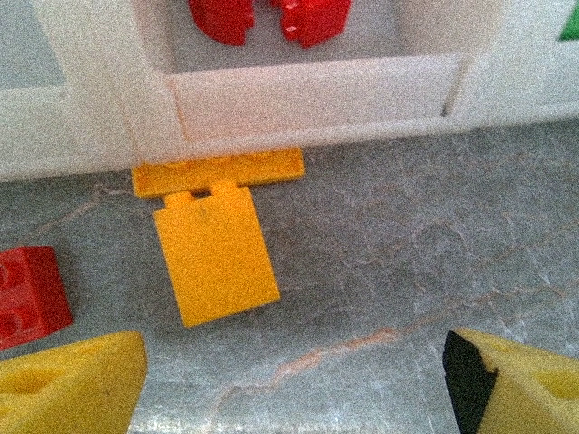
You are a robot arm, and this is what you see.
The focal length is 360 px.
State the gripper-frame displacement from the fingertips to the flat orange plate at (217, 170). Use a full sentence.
The hand-frame displacement from the fingertips to the flat orange plate at (217, 170) is 0.03 m left, 0.03 m up and 0.06 m forward.
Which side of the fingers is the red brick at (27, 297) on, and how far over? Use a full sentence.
The lateral shift required before the jaws line up with the red brick at (27, 297) is 0.09 m left.
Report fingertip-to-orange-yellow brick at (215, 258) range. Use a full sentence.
The Euclidean distance from the gripper fingertips to the orange-yellow brick at (215, 258) is 0.04 m.
